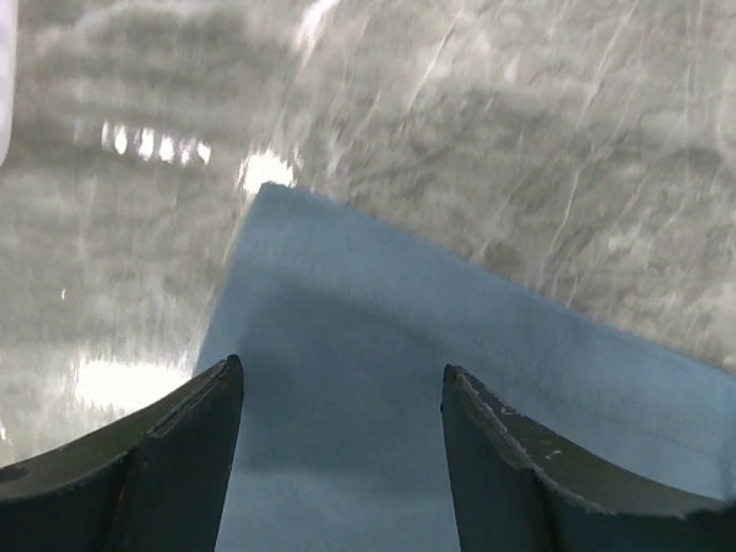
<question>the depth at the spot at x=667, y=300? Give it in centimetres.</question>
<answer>15.8 centimetres</answer>
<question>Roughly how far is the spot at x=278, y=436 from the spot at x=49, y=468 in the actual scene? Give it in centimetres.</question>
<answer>8.7 centimetres</answer>
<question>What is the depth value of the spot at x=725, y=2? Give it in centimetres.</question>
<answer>14.6 centimetres</answer>
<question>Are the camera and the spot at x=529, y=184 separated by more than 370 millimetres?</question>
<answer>no</answer>
